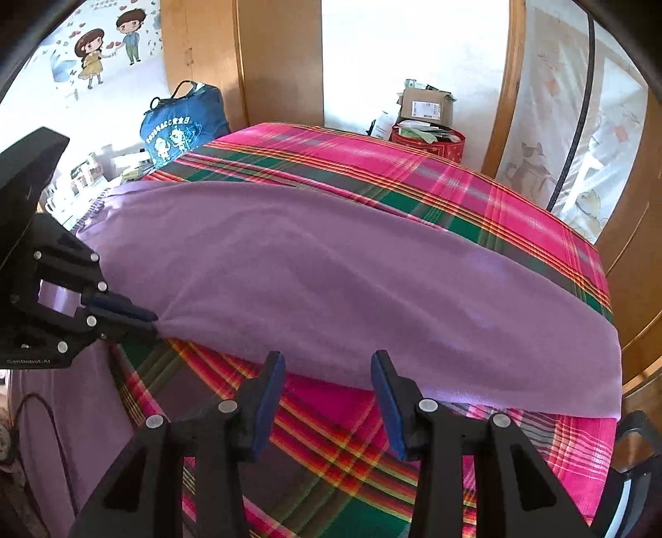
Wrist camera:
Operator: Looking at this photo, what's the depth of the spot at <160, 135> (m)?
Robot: Approximately 0.561 m
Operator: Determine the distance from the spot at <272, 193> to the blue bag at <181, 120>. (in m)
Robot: Approximately 0.653 m
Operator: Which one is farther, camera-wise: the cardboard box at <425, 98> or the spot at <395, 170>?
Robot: The cardboard box at <425, 98>
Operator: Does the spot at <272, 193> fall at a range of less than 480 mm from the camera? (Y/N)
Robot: Y
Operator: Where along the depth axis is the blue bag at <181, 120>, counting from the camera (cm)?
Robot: Approximately 55.8 cm
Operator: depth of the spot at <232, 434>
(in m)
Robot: Approximately 0.066 m
